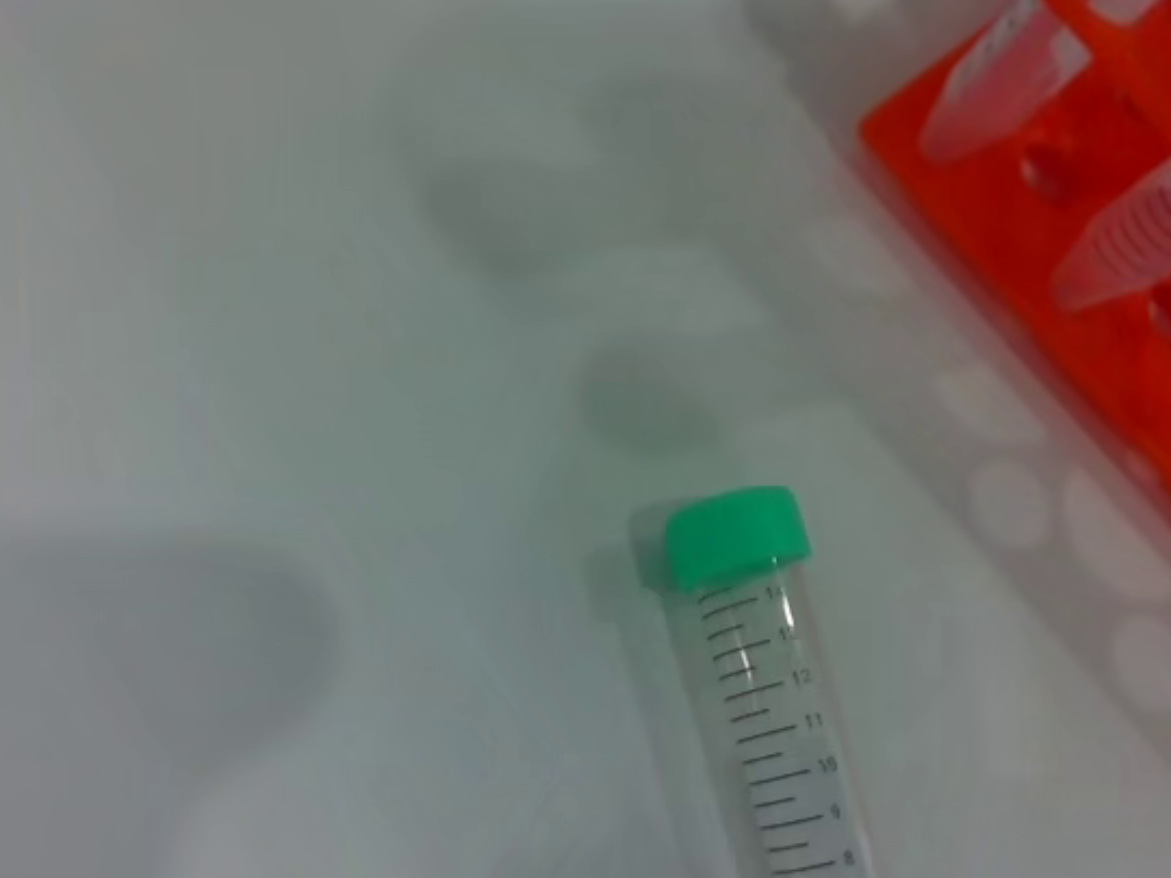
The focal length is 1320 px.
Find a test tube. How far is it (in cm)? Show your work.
Position in the image: (747, 636)
Edges: (707, 752), (839, 725)
Apparent size = √((839 - 707)² + (752 - 725)²) = 135 px
Actual size ≈ 1.9 cm
Distance from the camera = focal length × actual size / apparent size = 1320 × 1.9 / 135 = 18.6 cm
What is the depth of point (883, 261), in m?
0.222
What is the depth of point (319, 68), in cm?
19.4
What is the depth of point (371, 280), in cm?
18.6
